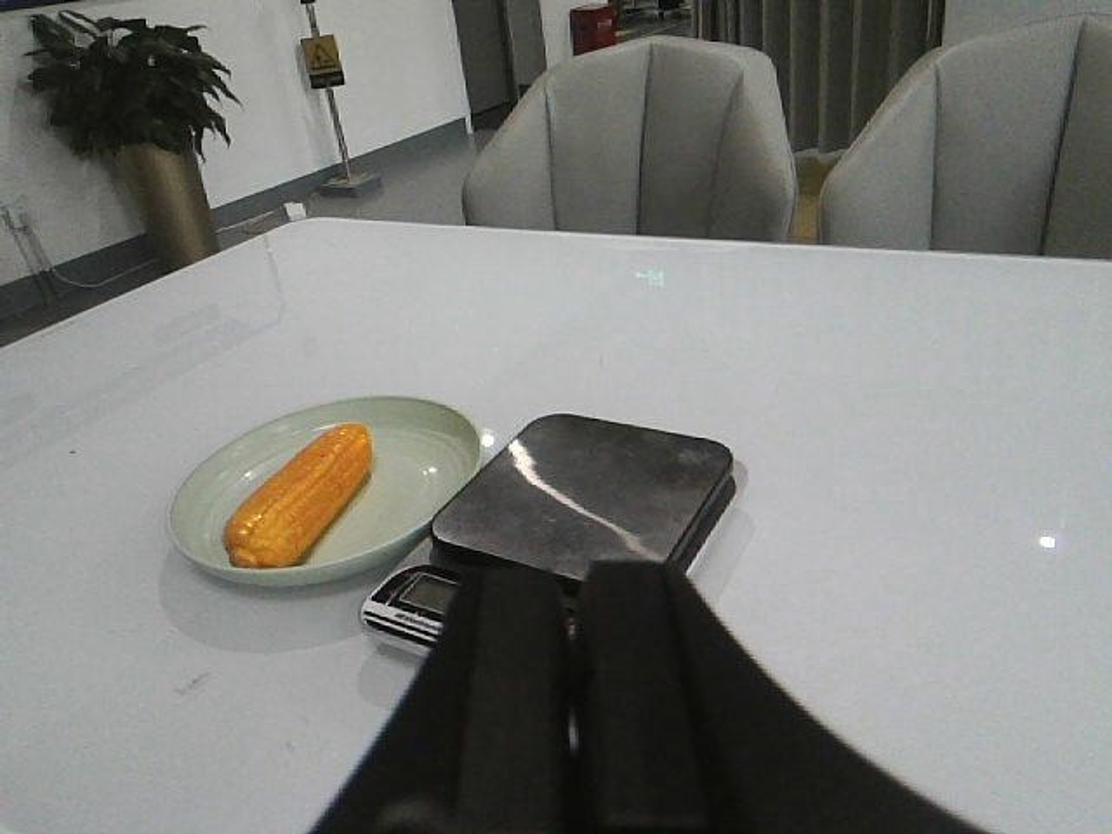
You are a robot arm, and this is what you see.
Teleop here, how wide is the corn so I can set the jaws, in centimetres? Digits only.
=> 4.5
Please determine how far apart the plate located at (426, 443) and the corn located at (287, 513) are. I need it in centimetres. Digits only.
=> 13.2
